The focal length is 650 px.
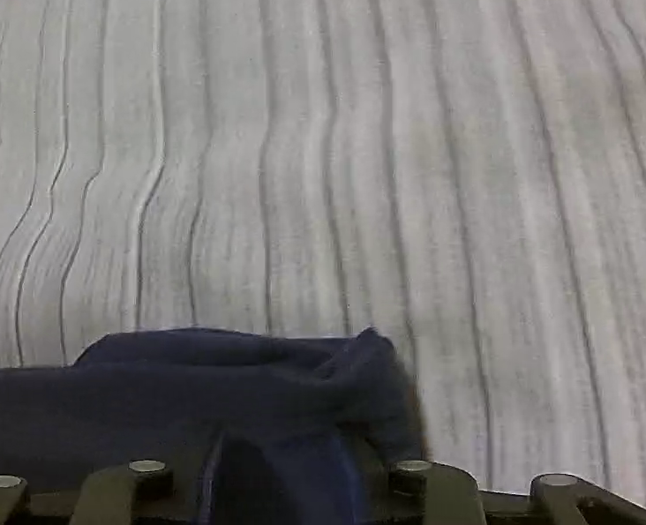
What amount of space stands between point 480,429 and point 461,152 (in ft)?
0.25

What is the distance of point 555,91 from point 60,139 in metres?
0.19

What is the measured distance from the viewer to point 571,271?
15.9 cm

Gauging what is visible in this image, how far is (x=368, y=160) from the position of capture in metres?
0.19

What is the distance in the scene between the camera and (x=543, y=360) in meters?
0.15

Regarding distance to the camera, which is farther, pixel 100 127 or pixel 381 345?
pixel 100 127

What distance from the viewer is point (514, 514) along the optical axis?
0.277 ft

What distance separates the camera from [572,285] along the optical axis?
158 millimetres

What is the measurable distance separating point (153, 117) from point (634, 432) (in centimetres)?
18.9

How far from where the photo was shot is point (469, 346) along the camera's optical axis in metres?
0.16

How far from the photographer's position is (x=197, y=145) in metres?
0.22

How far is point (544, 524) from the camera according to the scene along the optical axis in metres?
0.08

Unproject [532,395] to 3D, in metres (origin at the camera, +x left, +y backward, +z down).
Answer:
(-0.050, -0.152, 0.031)

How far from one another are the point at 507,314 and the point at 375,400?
0.134 ft

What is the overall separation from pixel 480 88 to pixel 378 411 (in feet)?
0.32

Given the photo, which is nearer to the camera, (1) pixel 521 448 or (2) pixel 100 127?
(1) pixel 521 448

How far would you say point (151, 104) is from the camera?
0.24m

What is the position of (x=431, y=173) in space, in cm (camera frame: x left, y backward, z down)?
(-3.0, -18.5, -2.5)

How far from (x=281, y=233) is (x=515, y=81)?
0.08m

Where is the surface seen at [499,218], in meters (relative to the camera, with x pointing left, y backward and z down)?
(-0.047, -0.172, -0.012)
